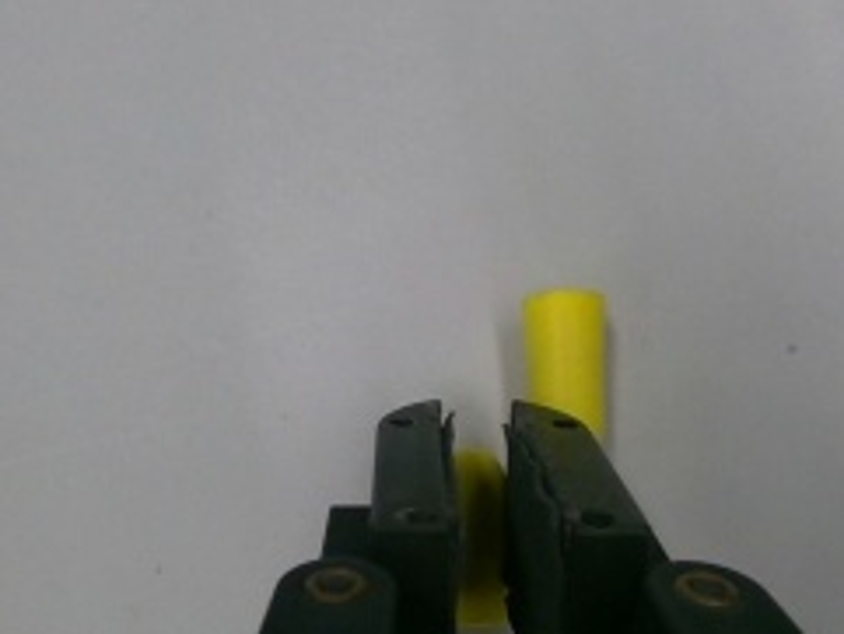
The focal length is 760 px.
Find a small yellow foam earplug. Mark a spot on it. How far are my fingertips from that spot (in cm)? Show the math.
Where the fingertips would meet: at (458, 450), depth ≈ 11.2 cm
Small yellow foam earplug: at (562, 309), depth ≈ 11.1 cm
Ahead = object depth - fingertip depth = 11.1 - 11.2 = -0.1 cm
Right of the fingertips ≈ 1.5 cm
Down from the fingertips ≈ -2.1 cm
Straight-line distance = √(ahead² + right² + down²) = √((-0.1)² + 1.5² + (-2.1)²) = 2.6 cm
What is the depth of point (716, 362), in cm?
12.0
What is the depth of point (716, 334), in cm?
12.1
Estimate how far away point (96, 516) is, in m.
0.119
